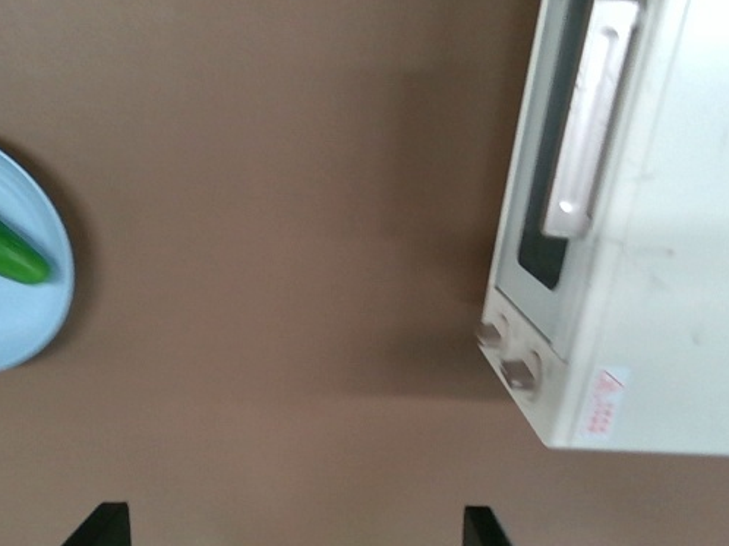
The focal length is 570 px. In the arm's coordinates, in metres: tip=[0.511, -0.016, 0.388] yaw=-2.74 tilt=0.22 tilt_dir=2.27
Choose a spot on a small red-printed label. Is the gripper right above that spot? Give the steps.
Small red-printed label: at (605, 401)
Spot straight below the gripper: (305, 230)
Error right in the image ≈ 0.191 m
Error up in the image ≈ -0.078 m
Image right, in the arm's axes = (cos(yaw), sin(yaw)) = (cos(-2.74), sin(-2.74)) = (-0.920, -0.391)
Image up, in the arm's axes = (-sin(yaw), cos(yaw)) = (0.391, -0.920)
Move = error right × image right + error up × image up = 0.191 × (-0.920, -0.391) + (-0.078) × (0.391, -0.920) = (-0.206, -0.003) m
Target = tip + move = (0.511, -0.016) + (-0.206, -0.003) = (0.305, -0.019) m
Length of the move = √((-0.206)² + (-0.003)²) = 0.206 m
Lined up (within 0.02 m)? 0.206 ≥ 0.02, so no
